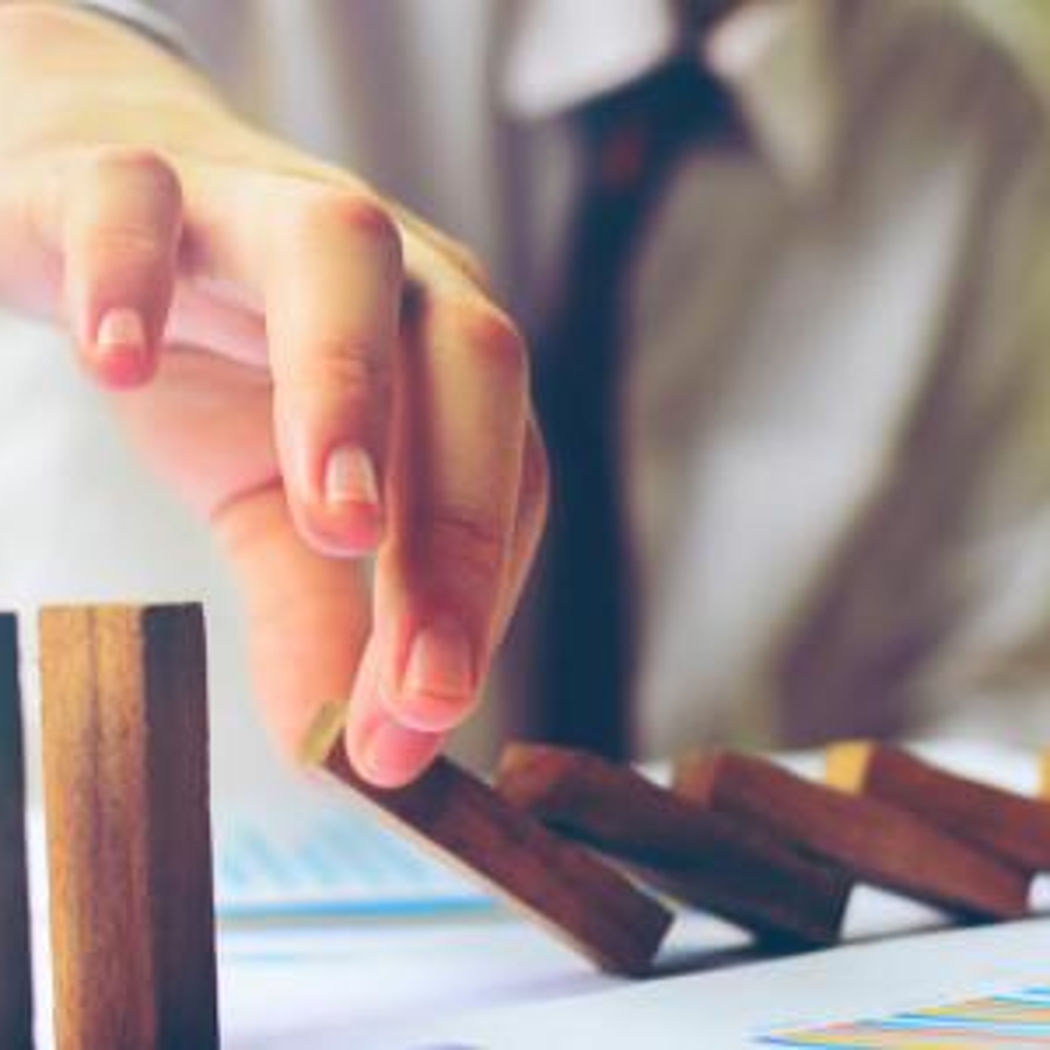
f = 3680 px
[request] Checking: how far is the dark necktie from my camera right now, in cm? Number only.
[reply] 136
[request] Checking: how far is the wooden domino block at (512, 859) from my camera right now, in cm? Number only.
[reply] 69
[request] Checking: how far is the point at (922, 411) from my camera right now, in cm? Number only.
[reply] 161
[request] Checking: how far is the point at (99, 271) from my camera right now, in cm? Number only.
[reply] 66
